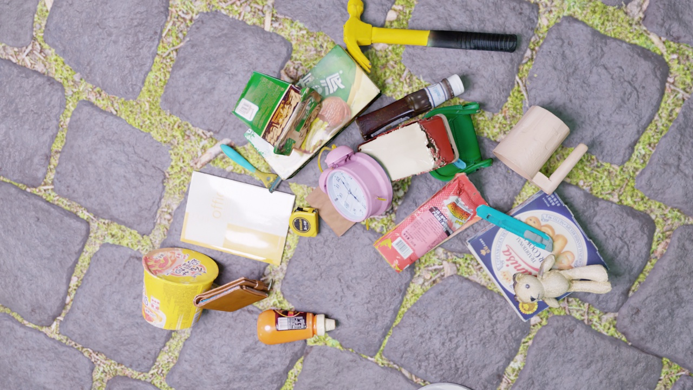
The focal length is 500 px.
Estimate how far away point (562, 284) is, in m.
0.818
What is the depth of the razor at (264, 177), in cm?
94.1
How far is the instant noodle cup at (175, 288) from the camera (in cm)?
93.9
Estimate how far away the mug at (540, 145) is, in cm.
85.8
